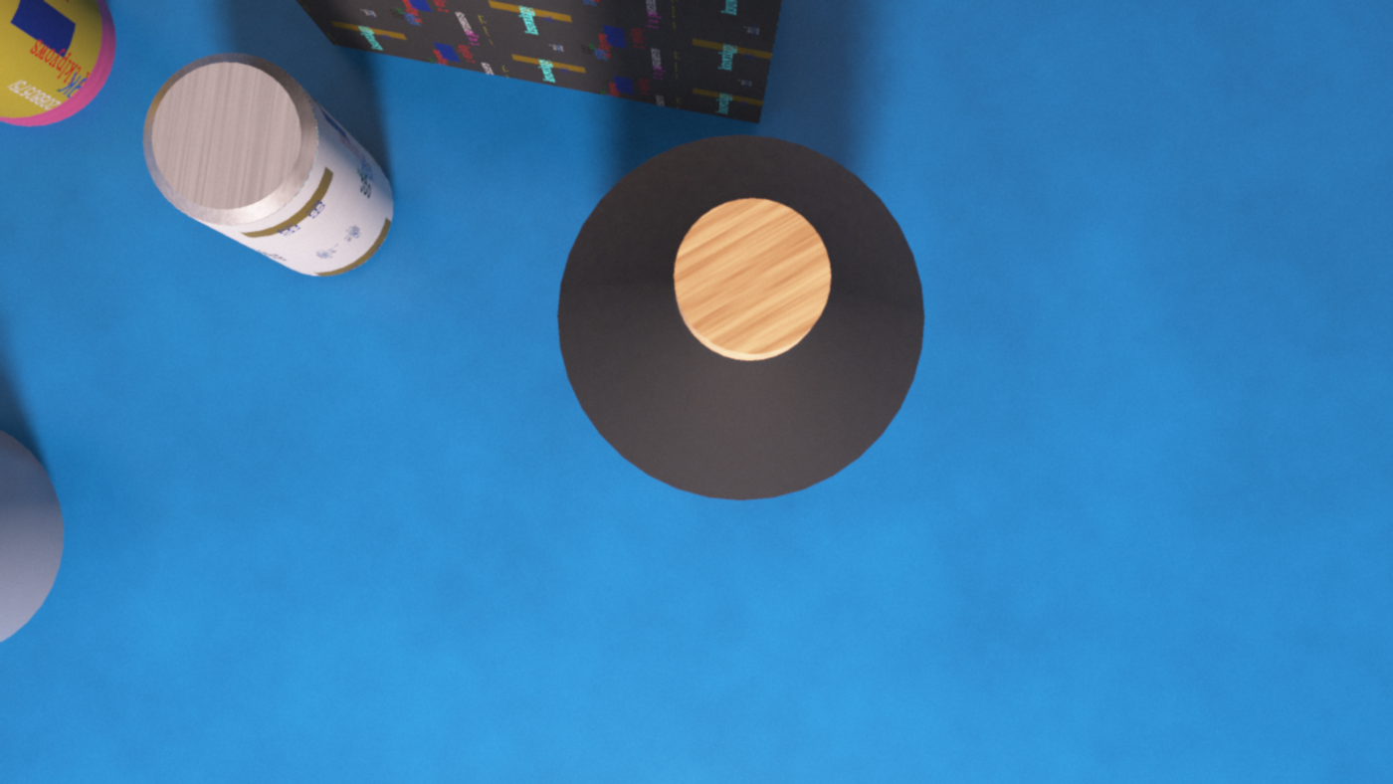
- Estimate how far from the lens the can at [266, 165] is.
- About 19.4 inches.
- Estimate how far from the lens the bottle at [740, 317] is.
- About 12.3 inches.
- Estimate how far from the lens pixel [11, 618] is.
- About 23.5 inches.
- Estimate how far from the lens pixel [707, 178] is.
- About 14.4 inches.
